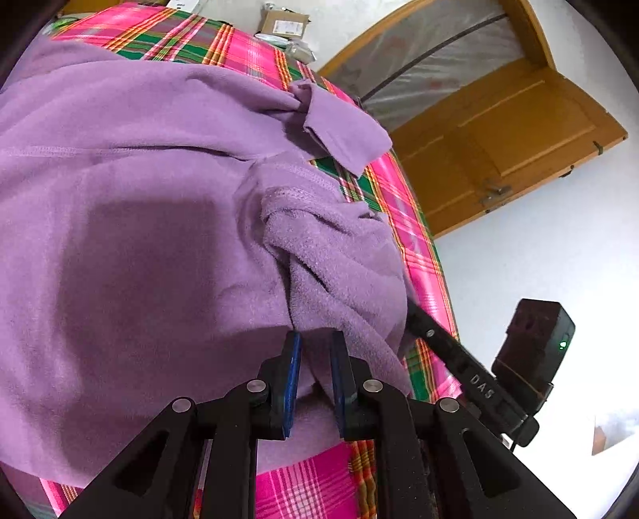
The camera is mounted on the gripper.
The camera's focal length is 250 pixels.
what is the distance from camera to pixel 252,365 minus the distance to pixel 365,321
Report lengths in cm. -2.0
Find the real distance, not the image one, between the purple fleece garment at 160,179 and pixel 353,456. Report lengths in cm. 22.2
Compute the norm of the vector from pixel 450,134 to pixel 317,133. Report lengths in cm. 155.8
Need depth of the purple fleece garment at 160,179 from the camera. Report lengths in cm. 11.0
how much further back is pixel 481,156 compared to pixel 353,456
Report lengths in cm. 89.0
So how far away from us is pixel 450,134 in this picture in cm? 123.8
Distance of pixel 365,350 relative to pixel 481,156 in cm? 144.4
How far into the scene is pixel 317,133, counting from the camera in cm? 19.7
